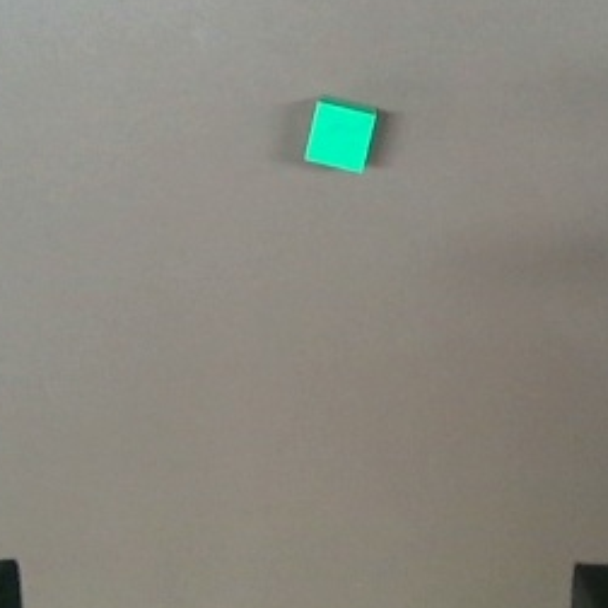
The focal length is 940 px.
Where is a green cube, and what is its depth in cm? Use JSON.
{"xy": [341, 133], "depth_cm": 54.8}
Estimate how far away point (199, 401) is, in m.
0.628
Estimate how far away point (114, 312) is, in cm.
61.1
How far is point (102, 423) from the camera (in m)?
0.635
